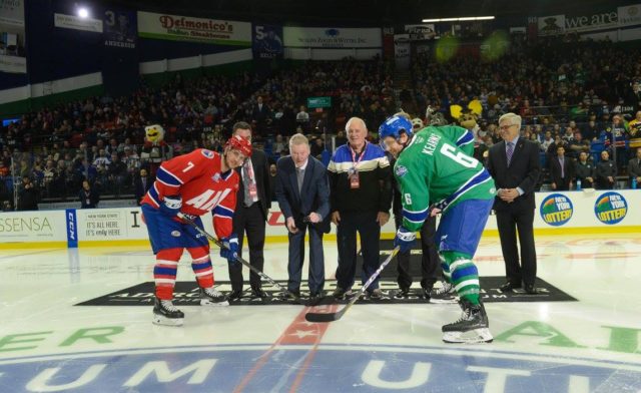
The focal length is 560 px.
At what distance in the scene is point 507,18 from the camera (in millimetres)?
25547

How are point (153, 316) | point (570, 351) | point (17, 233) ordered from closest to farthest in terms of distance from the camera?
point (570, 351) < point (153, 316) < point (17, 233)

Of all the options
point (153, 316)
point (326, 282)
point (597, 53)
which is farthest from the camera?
point (597, 53)

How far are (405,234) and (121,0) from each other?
2192 cm

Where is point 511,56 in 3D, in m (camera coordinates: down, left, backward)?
(-5.85, -7.99, -23.42)

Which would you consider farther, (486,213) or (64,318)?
(64,318)

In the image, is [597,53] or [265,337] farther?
[597,53]

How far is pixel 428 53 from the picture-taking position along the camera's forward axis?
2534cm

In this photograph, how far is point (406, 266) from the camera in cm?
510

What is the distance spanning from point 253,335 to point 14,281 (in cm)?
471

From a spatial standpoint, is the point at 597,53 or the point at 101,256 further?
the point at 597,53

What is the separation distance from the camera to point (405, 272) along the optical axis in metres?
5.10

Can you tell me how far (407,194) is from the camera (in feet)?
11.4

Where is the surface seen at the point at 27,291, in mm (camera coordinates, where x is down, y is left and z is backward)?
(1061, 3285, -6273)

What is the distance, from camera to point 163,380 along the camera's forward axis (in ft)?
10.0

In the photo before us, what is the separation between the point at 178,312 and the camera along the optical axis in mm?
4379

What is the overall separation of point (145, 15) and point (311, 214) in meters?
20.8

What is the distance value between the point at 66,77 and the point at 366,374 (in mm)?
22718

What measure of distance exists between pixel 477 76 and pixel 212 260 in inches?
653

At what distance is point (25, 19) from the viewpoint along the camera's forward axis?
2070 centimetres

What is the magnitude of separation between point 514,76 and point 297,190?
61.4 ft

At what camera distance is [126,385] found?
2.99 metres

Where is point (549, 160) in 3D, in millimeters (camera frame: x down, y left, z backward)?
(-664, -4275, -10453)
